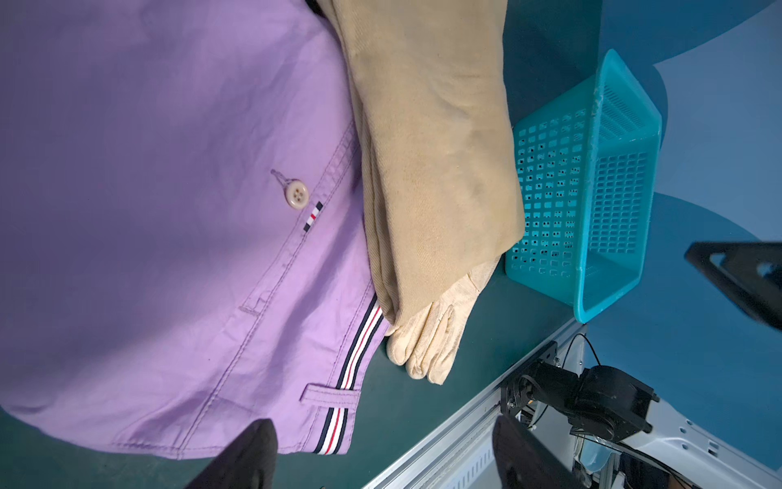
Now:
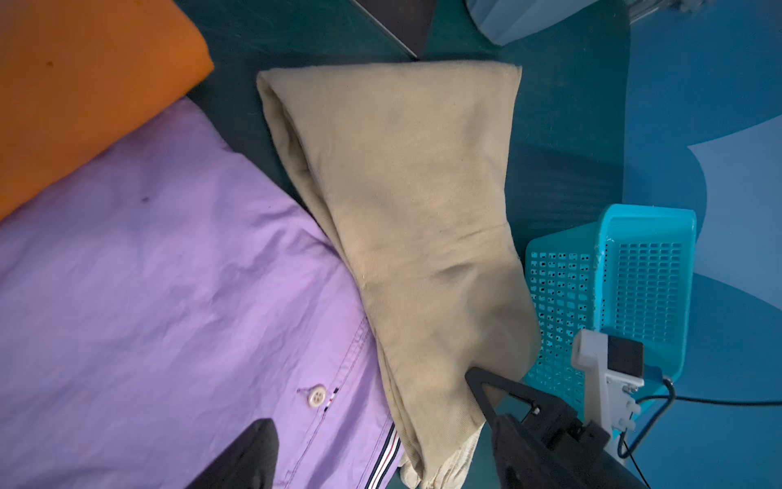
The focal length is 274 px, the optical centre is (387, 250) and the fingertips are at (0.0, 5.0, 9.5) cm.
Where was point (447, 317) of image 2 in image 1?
[443, 151]
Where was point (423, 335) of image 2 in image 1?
[418, 150]
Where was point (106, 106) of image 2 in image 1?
out of view
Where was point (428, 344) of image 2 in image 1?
[423, 164]
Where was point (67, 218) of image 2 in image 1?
out of view
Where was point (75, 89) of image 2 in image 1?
out of view
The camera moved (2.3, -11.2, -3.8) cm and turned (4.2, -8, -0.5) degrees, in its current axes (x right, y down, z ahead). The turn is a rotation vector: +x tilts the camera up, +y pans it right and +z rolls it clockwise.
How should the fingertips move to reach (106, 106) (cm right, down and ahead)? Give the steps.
Same point in image 1: out of view, so can't triangulate
Depth by eye ≈ 13.7 cm
Right of the camera ≈ -14.1 cm
Down from the camera ≈ -6.8 cm
From the fingertips = (right, down, depth) - fingertips = (-14.1, -6.8, 13.7) - (0.0, 5.0, 9.5) = (-14.1, -11.8, 4.2) cm
Between the fingers? no
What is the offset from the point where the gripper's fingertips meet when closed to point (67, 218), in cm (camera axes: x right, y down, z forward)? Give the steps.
Same point in image 1: out of view, so can't triangulate
Depth by eye ≈ 14.1 cm
Right of the camera = (x - centre x) × depth / focal length = (67 - 387) × 14.1 / 274 = -16.5 cm
Down from the camera = (y - centre y) × depth / focal length = (218 - 250) × 14.1 / 274 = -1.6 cm
From the fingertips = (right, down, depth) - fingertips = (-16.5, -1.6, 14.1) - (0.0, 5.0, 9.5) = (-16.5, -6.6, 4.6) cm
Between the fingers? no
